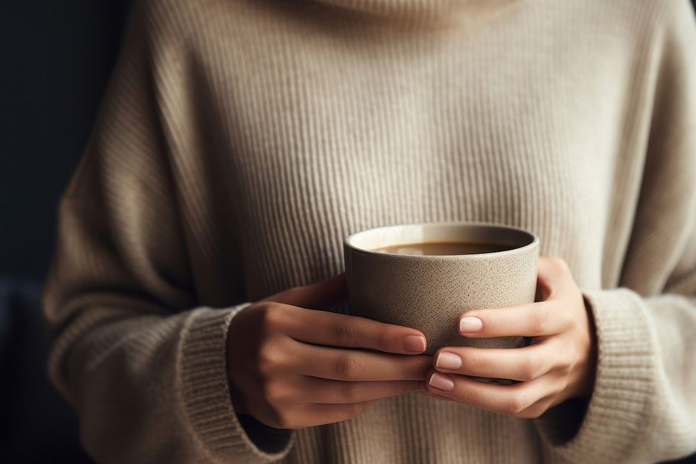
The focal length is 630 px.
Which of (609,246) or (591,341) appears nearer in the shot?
(591,341)

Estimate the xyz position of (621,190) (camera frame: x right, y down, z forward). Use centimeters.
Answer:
(32, -5, 75)

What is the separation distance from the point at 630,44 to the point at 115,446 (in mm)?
745

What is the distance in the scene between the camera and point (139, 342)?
2.25 ft

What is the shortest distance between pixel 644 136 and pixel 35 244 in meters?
1.96

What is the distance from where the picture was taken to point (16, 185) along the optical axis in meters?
2.08

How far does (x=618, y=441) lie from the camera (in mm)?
621

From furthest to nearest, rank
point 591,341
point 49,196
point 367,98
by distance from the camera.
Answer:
point 49,196, point 367,98, point 591,341

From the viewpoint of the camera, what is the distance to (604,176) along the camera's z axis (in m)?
0.72

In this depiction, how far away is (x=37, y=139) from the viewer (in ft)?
6.79

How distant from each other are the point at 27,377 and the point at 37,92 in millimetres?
919

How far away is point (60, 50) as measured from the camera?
2.04 meters

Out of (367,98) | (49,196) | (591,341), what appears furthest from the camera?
(49,196)

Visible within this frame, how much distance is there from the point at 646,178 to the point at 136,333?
63 centimetres

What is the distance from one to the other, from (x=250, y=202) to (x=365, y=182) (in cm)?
13

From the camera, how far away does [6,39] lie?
78.5 inches

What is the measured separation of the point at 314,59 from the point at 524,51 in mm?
236

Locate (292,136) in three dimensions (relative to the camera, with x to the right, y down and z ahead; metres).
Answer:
(-0.06, -0.10, 0.69)

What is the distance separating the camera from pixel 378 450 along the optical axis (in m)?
0.65

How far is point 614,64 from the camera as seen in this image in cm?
72

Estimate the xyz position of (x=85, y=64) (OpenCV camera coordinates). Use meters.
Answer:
(-0.86, -0.55, 2.07)

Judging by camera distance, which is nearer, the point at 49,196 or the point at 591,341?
the point at 591,341
